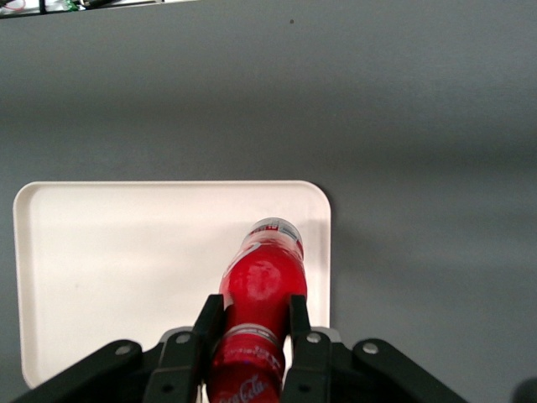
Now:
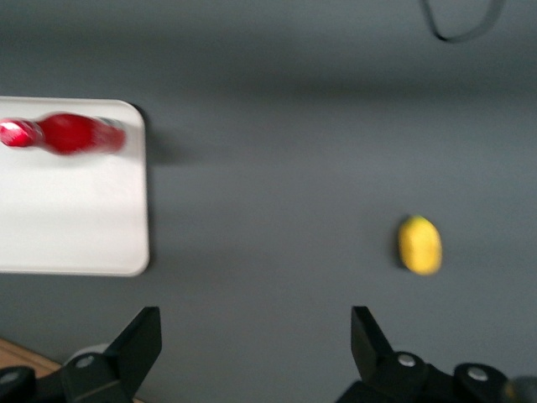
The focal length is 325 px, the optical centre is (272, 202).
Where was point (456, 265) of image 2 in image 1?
out of view
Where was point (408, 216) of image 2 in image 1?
out of view
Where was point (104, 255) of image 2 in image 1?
hidden
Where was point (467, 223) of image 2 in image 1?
out of view
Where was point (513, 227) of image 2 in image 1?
out of view
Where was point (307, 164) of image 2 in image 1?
out of view
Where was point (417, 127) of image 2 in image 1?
out of view
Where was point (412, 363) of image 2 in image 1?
on the gripper
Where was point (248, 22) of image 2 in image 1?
[484, 68]
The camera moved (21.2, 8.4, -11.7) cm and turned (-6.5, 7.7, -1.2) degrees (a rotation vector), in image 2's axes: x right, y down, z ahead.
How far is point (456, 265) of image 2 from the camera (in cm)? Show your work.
Match in image 1: out of view, so can't triangulate
Estimated depth ≈ 53.6 cm
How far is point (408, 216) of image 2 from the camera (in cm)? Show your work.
Match in image 1: out of view, so can't triangulate
Estimated depth ≈ 51.8 cm
